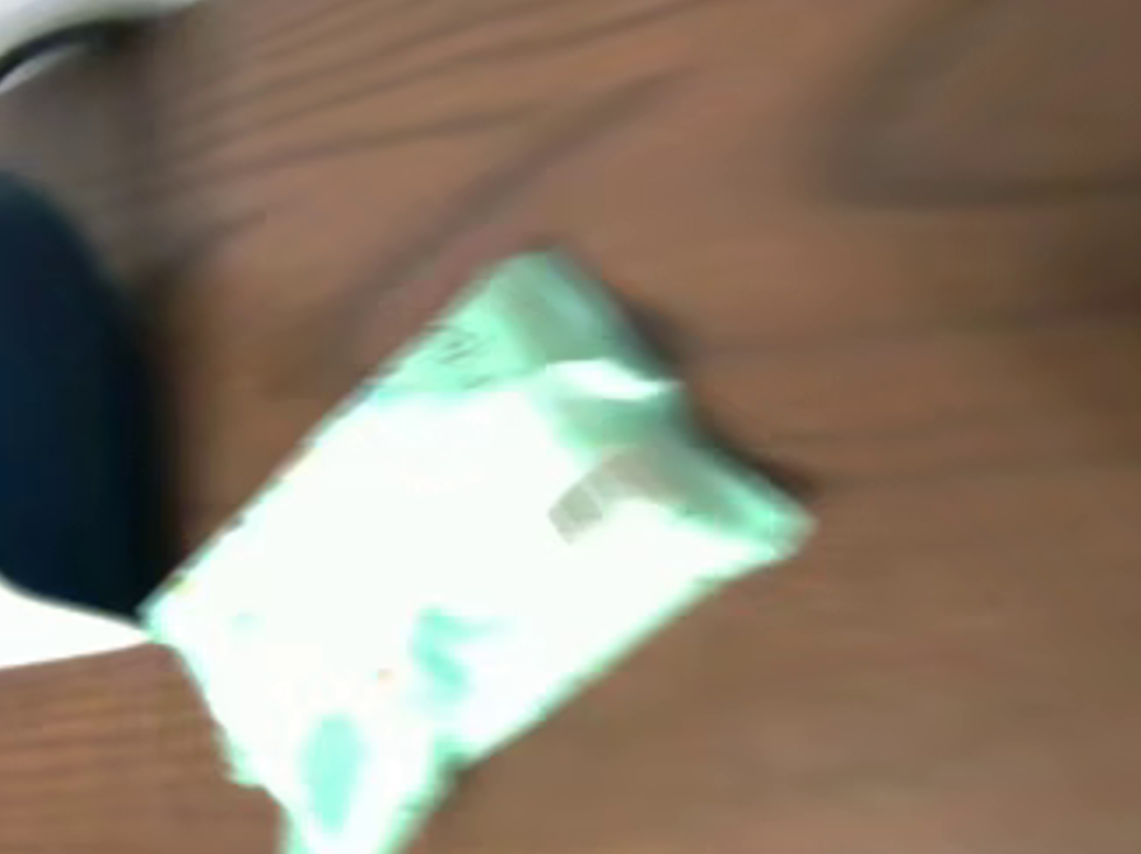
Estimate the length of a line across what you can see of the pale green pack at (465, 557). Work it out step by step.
Physical size ≈ 12.6 cm
Edge pixels: (229, 755), (675, 383)
Apparent size = √((675 − 229)² + (755 − 383)²) = 581 px
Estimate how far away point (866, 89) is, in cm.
21.9
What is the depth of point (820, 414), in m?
0.219
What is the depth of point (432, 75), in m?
0.264
